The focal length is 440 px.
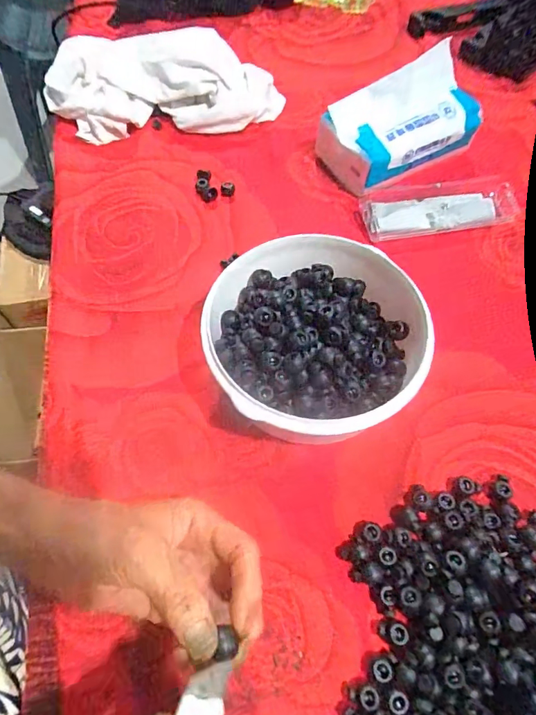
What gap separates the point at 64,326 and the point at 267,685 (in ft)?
1.050

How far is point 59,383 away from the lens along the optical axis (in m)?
0.368

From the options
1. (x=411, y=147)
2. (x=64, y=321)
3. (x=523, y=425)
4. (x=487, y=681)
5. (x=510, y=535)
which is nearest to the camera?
(x=487, y=681)

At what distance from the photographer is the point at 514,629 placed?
0.883 feet

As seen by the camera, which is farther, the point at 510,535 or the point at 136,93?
the point at 136,93

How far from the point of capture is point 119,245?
1.439 ft

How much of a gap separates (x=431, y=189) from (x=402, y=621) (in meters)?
0.388

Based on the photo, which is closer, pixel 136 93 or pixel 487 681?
pixel 487 681

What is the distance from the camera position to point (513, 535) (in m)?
0.298

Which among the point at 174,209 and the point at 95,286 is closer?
the point at 95,286

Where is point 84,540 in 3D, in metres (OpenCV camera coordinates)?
(-0.097, 0.096, 0.233)

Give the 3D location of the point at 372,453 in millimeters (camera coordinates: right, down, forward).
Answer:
(81, 75, 344)

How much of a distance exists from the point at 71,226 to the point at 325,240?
26.4 cm

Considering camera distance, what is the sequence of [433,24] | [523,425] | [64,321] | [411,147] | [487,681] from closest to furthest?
[487,681]
[523,425]
[64,321]
[411,147]
[433,24]

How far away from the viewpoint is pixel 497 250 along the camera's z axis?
0.439 meters

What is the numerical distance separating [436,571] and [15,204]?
89.2cm

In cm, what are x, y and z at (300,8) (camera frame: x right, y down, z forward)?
(4.7, -51.2, 64.8)

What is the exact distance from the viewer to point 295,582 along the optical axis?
305 millimetres

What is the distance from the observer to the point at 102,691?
0.272 metres

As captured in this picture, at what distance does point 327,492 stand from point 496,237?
12.19 inches

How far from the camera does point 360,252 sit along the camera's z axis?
0.354 meters

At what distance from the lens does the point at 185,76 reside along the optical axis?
1.606 feet

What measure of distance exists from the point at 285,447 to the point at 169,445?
0.303ft
